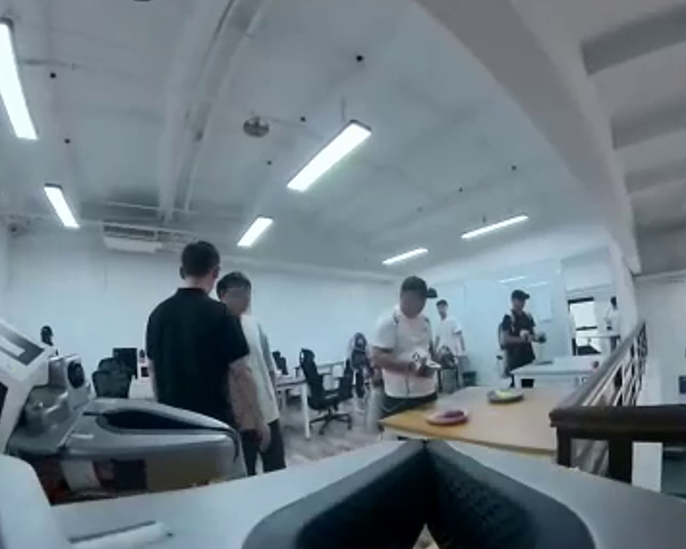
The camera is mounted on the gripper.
The spot at (611,223) appears at a camera distance of 214 cm.
The spot at (261,294) appears at a camera distance of 545 cm.
The spot at (495,118) appears at a camera distance of 300 cm.
The spot at (310,126) appears at a camera distance of 333 cm.
The spot at (219,358) appears at a camera distance of 133 cm.
The spot at (474,358) appears at a camera distance of 518 cm.
